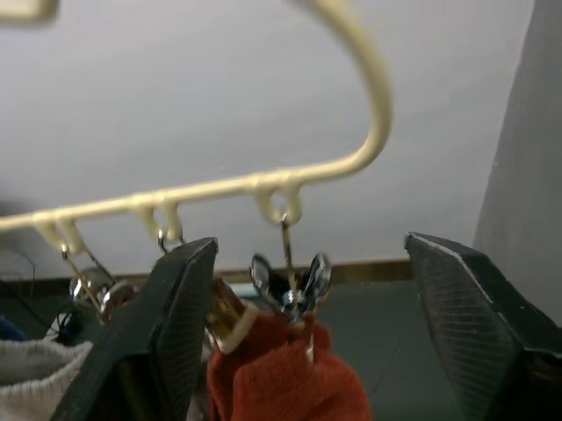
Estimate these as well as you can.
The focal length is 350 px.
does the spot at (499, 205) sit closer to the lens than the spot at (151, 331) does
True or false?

false

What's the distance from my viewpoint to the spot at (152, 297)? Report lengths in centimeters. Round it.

7 centimetres

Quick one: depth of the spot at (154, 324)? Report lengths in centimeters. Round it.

6 centimetres

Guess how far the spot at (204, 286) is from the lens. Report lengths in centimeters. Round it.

9 centimetres

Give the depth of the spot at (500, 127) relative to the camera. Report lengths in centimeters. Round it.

81 centimetres

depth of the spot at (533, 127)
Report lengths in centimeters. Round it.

68 centimetres

